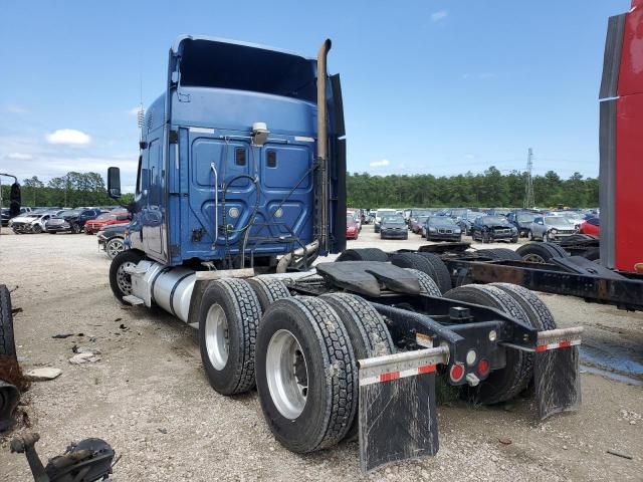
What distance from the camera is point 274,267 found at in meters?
6.63

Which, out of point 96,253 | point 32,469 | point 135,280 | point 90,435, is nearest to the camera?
point 32,469

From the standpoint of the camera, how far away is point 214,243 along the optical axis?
6.14 metres

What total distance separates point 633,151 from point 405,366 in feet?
9.44

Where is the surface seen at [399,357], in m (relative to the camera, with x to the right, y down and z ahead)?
(0.44, 0.65, 2.92)

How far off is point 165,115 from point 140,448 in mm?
3818

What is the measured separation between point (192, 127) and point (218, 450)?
148 inches

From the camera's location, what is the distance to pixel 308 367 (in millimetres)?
3186

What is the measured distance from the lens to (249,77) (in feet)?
23.2

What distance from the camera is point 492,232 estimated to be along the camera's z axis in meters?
26.7

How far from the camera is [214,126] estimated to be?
6059mm

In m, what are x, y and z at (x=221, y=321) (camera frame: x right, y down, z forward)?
(-0.93, 0.76, 4.87)

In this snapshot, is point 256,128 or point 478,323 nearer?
point 478,323

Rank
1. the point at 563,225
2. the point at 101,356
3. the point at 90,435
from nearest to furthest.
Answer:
the point at 90,435 < the point at 101,356 < the point at 563,225

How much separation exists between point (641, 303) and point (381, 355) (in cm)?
289

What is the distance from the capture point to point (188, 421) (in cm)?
398

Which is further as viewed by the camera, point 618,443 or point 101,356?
point 101,356

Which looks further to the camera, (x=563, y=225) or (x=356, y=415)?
(x=563, y=225)

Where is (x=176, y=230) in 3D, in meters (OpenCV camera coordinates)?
(-1.67, -0.12, 6.01)

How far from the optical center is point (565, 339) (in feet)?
11.7

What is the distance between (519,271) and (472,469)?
294 centimetres

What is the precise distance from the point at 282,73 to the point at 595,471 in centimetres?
577

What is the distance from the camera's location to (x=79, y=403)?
4336mm
